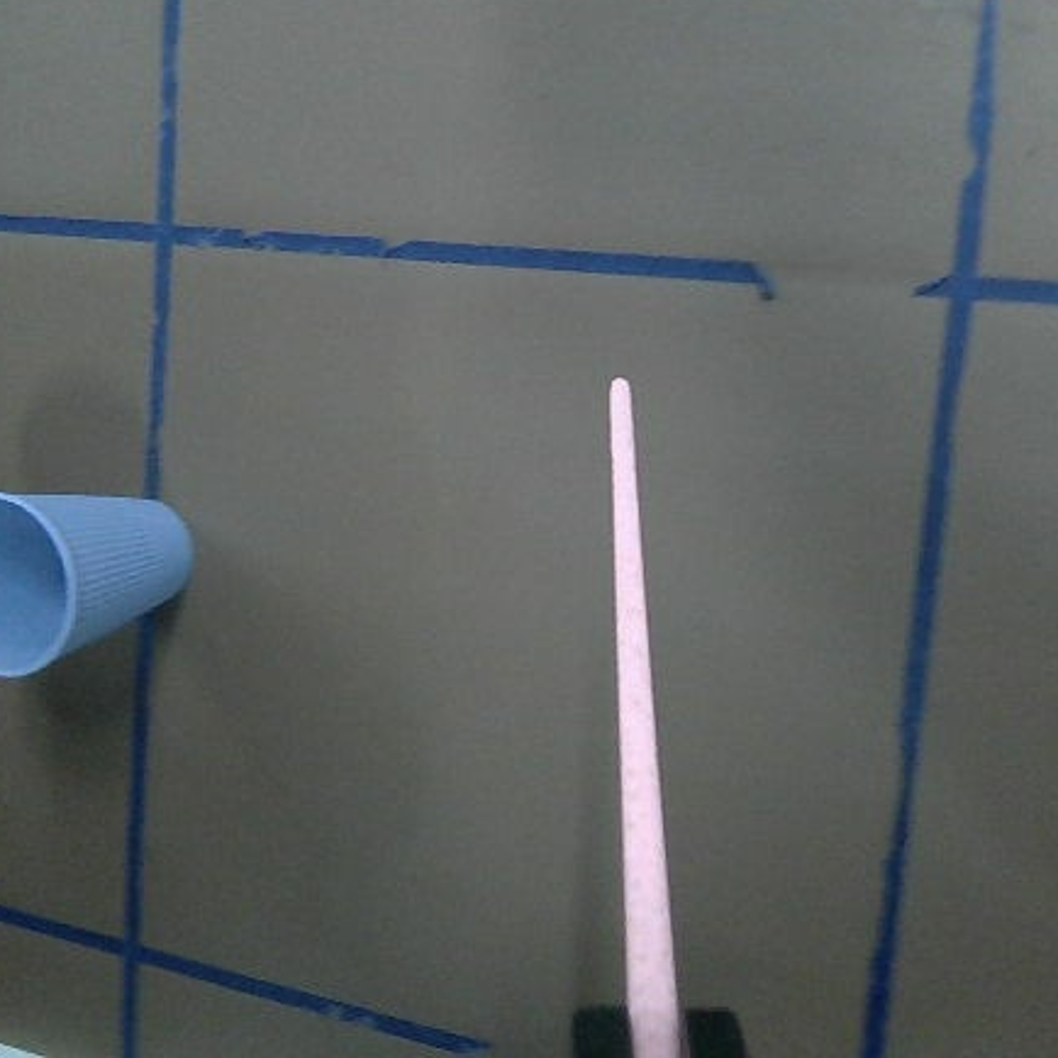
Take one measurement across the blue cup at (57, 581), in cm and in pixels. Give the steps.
Actual span ≈ 7.3 cm
Endpoints: (57, 496), (57, 656)
Apparent span = 656 − 496 = 160 px
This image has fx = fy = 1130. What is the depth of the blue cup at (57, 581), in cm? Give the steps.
Distance from the camera = focal length × actual span ÷ apparent span = 1130 × 7.3 ÷ 160 = 51.6 cm
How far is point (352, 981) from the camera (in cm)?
58.1
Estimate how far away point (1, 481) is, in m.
0.625
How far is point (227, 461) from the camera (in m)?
0.581
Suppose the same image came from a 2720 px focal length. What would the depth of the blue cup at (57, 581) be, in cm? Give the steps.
Distance from the camera = focal length × actual span ÷ apparent span = 2720 × 7.3 ÷ 160 = 124.1 cm
